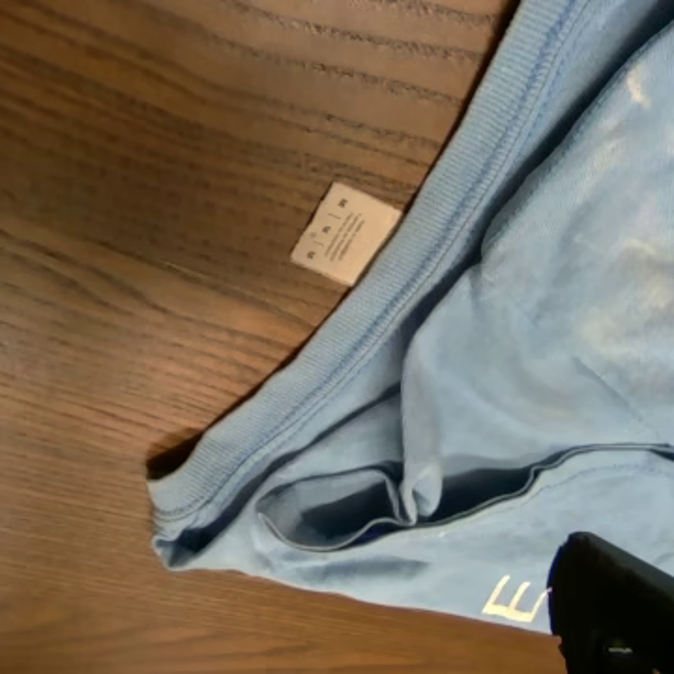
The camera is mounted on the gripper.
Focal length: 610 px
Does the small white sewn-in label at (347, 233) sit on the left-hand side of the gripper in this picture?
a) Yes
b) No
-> b
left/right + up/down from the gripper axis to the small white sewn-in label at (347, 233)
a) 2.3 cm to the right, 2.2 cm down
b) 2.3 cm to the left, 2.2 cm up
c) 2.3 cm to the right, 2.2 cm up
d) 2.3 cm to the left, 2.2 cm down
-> c
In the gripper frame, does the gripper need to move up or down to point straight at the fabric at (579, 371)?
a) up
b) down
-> b
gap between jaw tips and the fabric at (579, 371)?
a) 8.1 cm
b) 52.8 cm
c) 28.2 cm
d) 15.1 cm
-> d
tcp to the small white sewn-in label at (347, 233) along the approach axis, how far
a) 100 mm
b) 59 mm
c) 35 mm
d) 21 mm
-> a
